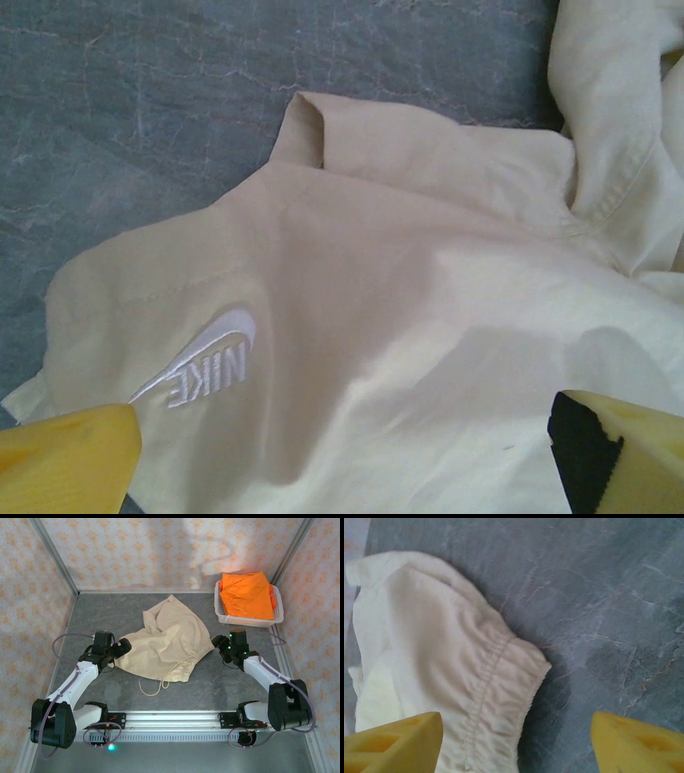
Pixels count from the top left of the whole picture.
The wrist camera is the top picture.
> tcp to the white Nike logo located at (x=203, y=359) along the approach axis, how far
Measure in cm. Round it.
5 cm
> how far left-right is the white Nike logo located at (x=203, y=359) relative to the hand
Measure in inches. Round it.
2 in to the left
